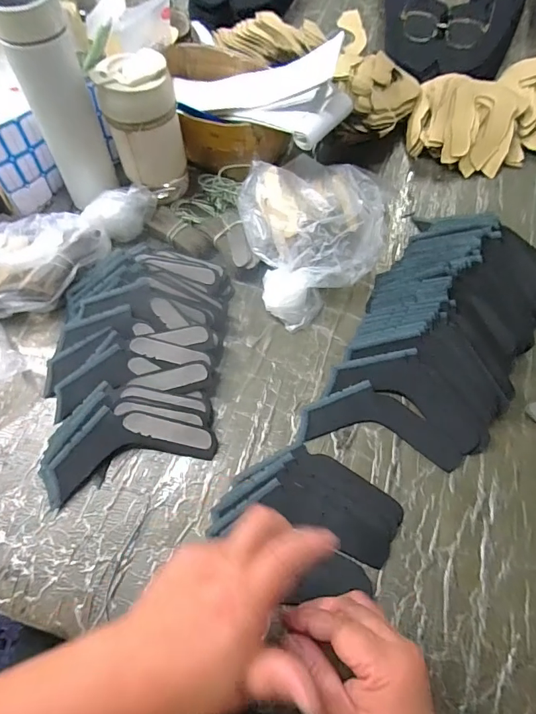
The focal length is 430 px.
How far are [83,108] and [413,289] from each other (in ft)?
1.33

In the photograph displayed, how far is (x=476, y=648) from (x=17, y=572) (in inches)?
14.85

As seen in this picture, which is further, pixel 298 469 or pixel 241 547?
pixel 298 469

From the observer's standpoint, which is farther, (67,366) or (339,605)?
(67,366)

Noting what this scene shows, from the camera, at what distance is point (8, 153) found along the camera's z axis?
49.4 cm

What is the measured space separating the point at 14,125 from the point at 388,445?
1.723 ft

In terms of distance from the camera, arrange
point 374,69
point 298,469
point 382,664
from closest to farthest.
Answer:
1. point 382,664
2. point 298,469
3. point 374,69

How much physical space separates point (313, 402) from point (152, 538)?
195 mm

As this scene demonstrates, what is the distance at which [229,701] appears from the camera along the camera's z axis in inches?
9.18

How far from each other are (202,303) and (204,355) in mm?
68

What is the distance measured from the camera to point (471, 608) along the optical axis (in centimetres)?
35.1

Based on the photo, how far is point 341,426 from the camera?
429 millimetres

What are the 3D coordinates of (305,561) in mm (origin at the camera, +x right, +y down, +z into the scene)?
(22, 120, 254)

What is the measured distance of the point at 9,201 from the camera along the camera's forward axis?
538 millimetres

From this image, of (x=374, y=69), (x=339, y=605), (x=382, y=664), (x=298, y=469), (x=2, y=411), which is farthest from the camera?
(x=374, y=69)

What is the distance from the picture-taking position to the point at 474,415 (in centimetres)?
41.6

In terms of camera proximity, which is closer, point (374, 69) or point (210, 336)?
point (210, 336)

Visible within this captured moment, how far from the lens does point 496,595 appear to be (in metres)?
0.35

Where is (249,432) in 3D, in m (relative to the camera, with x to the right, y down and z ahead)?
(-0.019, 0.074, 0.428)

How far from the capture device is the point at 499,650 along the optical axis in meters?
0.34

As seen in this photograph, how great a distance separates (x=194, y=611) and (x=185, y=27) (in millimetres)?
730

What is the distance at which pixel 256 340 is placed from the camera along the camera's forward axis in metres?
0.48

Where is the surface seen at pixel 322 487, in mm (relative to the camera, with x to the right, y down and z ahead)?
(50, 119, 394)
